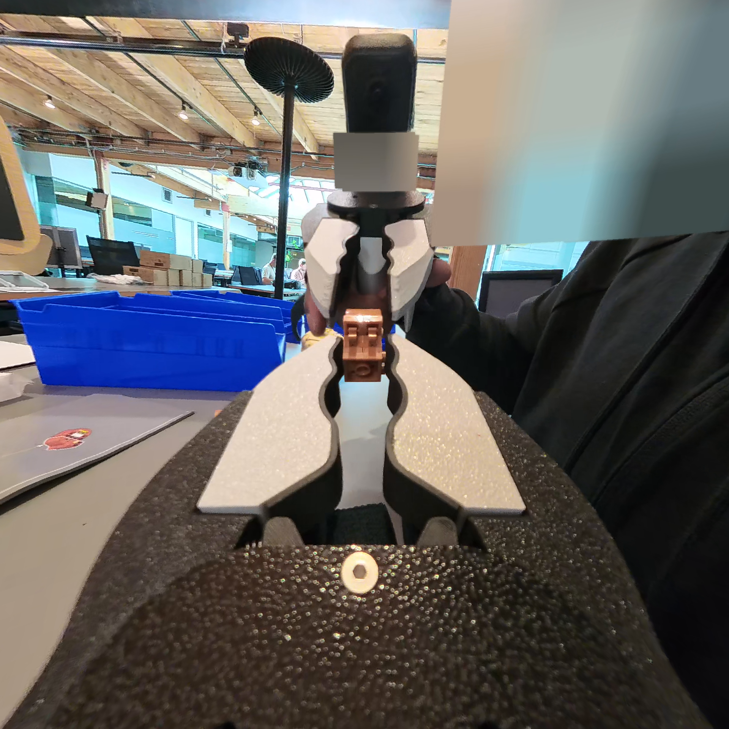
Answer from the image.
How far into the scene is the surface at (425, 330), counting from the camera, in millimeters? The surface at (425, 330) is at a depth of 329 mm.
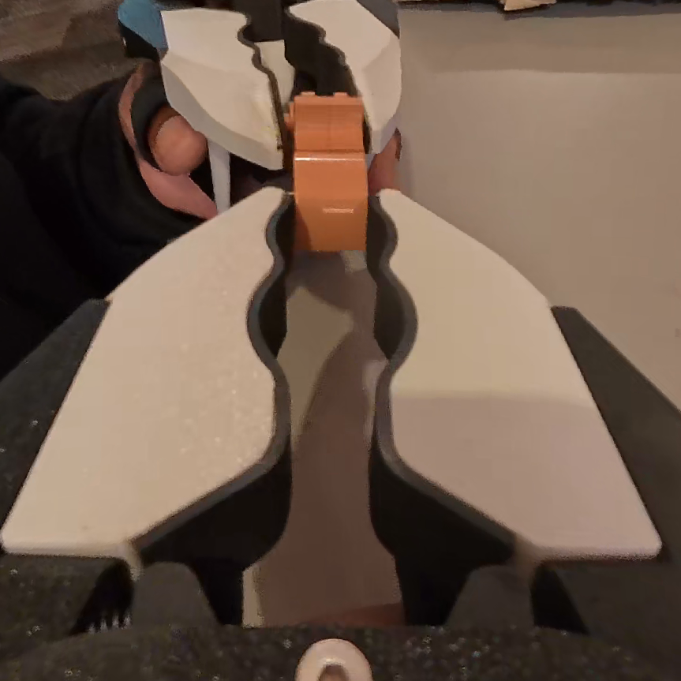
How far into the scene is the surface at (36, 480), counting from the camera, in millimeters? The surface at (36, 480) is at a depth of 71 mm.
